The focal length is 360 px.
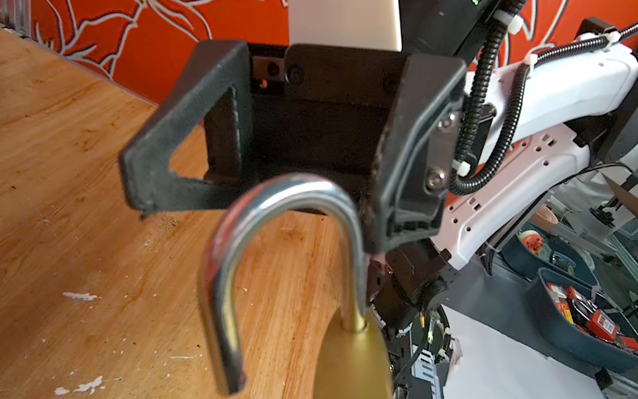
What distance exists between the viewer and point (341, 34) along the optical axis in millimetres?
160

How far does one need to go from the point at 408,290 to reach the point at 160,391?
28.3 centimetres

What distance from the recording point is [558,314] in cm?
62.9

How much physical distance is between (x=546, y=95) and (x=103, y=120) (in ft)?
1.991

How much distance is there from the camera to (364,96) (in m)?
0.146

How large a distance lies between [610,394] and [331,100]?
0.798 m

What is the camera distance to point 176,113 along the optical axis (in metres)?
0.111

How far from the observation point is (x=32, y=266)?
0.386m

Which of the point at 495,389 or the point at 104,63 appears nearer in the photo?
the point at 495,389

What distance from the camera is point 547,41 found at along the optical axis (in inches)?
23.33

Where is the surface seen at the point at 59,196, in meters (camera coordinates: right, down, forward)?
(-0.308, -0.002, 0.461)

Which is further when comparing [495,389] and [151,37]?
[151,37]

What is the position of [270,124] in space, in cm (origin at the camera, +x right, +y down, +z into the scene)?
(-2.1, -3.1, 16.3)

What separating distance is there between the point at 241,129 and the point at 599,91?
0.335m

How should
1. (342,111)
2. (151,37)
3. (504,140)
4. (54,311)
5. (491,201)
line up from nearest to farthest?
(342,111)
(504,140)
(54,311)
(491,201)
(151,37)

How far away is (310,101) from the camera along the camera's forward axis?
15.5 cm

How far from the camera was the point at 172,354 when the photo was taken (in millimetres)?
374

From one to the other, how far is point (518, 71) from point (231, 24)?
534mm

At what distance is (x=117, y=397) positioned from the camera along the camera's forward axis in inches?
12.96

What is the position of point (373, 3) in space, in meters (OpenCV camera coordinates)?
(0.023, -0.074, 0.149)

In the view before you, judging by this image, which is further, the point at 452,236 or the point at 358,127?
the point at 452,236

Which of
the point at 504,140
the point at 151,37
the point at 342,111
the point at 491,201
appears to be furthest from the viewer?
the point at 151,37

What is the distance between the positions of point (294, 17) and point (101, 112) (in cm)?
56.2
